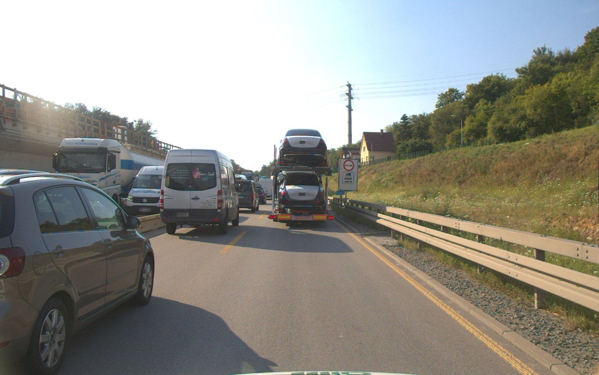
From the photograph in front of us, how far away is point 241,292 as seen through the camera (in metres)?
7.47

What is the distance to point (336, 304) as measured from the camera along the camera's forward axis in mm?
6670

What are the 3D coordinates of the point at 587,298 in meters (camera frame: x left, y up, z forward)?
(-2.73, -1.05, 4.86)

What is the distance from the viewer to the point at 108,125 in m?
42.2

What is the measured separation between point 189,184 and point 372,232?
20.9ft

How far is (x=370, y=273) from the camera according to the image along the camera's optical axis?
30.0 feet

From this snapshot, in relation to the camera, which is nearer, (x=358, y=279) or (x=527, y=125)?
(x=358, y=279)

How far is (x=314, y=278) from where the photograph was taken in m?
8.59

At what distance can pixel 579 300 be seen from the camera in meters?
5.04

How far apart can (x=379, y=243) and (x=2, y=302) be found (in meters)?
11.1

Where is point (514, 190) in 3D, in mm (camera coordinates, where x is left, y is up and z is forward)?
(-14609, -367, 35069)

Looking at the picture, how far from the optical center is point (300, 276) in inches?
345

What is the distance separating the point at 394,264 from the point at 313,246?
3519 millimetres

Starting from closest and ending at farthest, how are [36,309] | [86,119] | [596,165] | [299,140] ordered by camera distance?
[36,309]
[299,140]
[596,165]
[86,119]

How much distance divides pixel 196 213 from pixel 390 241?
573cm

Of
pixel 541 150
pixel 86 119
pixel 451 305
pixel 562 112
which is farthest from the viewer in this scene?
pixel 562 112

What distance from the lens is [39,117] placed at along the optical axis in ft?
101

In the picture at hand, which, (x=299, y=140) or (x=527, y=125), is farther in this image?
(x=527, y=125)

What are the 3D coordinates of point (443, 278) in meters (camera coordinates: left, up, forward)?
(-2.32, -1.50, 8.43)

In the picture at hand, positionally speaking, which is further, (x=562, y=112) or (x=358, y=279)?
(x=562, y=112)

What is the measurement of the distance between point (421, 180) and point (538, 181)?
2150 cm

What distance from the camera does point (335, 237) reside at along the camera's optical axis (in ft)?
52.1

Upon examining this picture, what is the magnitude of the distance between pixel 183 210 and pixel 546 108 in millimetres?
66412
